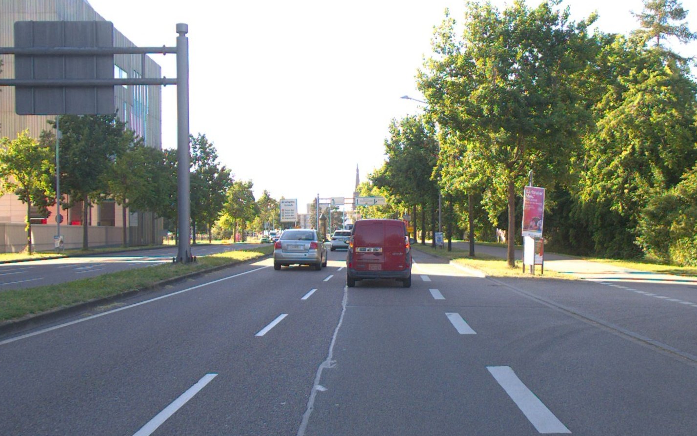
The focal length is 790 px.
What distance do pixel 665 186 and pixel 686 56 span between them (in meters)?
20.5

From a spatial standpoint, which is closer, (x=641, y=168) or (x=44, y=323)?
(x=44, y=323)

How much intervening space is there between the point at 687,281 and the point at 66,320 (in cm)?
1691

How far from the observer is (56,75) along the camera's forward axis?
27.1 metres

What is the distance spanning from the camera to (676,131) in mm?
39051

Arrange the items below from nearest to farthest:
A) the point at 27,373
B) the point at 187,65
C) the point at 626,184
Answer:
1. the point at 27,373
2. the point at 187,65
3. the point at 626,184

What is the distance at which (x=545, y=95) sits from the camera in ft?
89.5

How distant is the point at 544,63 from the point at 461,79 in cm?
317

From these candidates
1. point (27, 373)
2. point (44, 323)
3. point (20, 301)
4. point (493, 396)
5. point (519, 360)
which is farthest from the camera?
point (20, 301)

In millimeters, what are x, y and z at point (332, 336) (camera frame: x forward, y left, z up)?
(11442, 228, -1640)

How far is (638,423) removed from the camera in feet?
20.6

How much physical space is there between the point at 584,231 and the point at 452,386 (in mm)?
41738

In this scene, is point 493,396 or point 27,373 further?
point 27,373

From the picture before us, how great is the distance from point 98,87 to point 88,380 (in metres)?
20.7

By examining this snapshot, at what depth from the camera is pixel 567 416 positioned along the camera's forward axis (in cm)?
649

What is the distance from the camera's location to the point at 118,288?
56.0 feet

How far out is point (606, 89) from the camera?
45319mm

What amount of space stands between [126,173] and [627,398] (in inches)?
2485

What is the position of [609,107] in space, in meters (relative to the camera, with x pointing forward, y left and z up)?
(43.26, -14.53, 5.87)

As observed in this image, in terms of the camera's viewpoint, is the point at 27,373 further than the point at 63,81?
No

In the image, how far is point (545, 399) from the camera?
7161 mm

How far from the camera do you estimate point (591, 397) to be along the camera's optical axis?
285 inches

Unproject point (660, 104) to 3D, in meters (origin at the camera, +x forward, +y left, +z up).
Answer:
(38.83, -15.64, 5.41)
